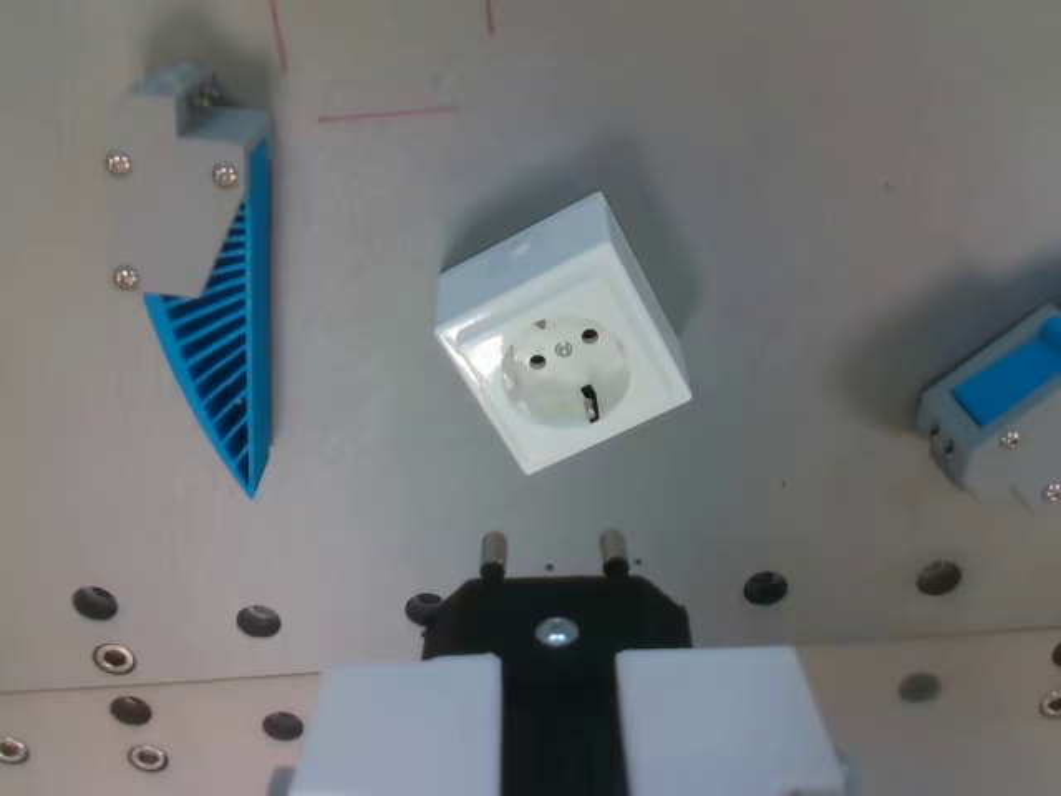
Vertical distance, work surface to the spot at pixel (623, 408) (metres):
0.049
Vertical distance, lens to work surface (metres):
0.325
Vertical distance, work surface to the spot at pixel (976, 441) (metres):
0.038
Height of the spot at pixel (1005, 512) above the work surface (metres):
0.000
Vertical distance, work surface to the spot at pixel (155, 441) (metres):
0.000
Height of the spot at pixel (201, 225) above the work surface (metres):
0.035
